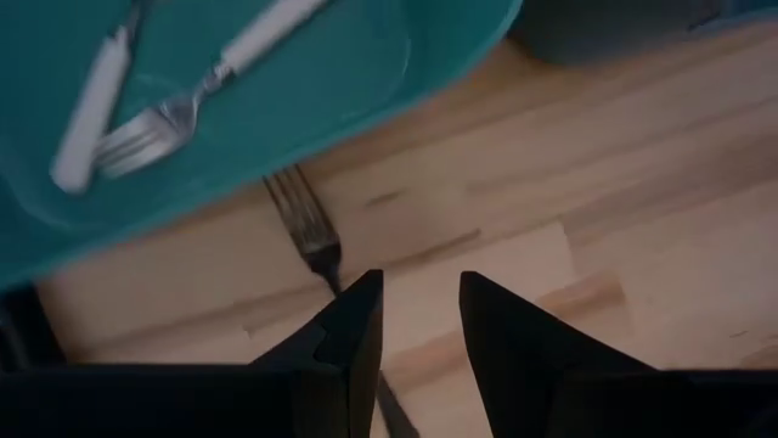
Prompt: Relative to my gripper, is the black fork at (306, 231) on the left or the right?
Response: left

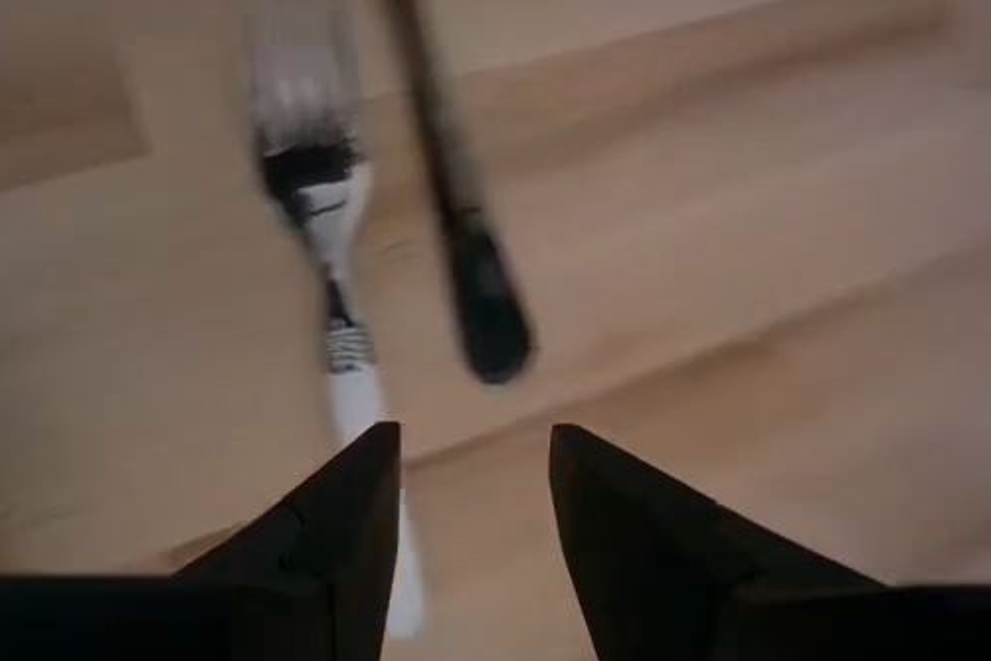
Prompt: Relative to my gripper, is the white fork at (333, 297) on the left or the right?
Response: left

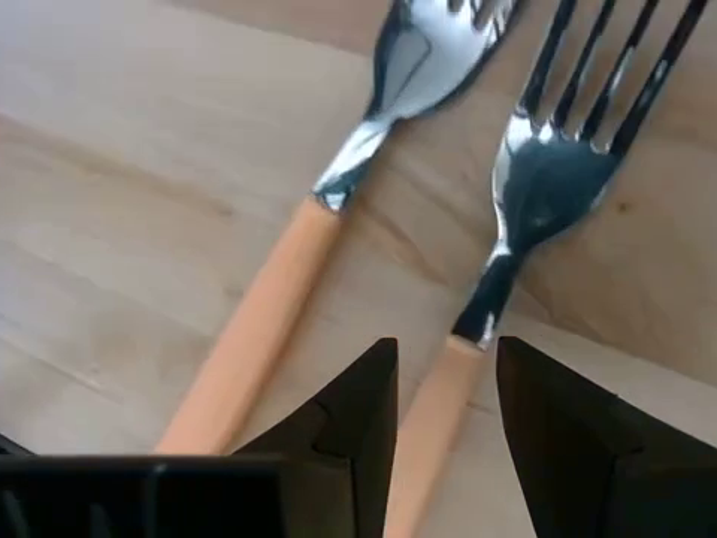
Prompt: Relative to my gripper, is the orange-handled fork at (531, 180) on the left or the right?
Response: right

